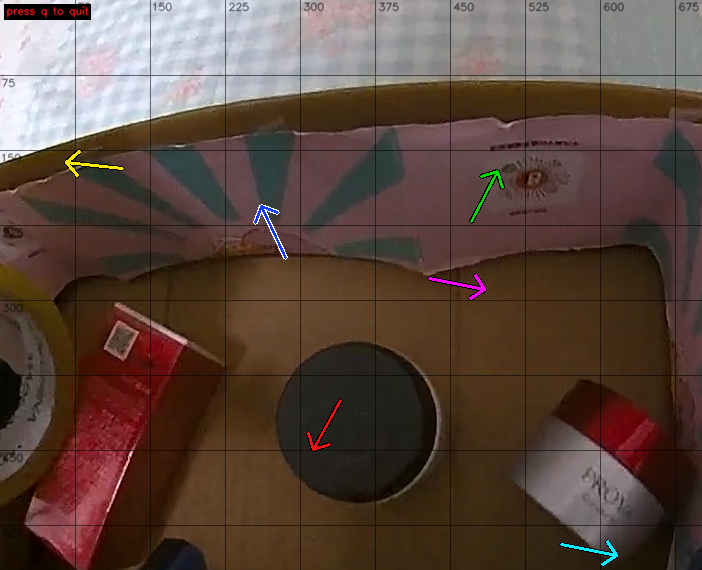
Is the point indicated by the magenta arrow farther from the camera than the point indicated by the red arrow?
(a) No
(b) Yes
b
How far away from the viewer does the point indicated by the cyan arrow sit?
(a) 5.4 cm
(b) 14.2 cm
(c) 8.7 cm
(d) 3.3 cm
b
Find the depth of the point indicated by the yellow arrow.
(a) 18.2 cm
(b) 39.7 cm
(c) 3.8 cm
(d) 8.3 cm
a
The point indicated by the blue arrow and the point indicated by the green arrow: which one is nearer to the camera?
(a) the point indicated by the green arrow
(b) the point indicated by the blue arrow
a
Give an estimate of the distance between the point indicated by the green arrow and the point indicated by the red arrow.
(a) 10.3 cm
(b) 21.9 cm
a
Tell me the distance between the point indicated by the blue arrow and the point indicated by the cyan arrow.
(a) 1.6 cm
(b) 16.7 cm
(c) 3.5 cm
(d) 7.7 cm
b
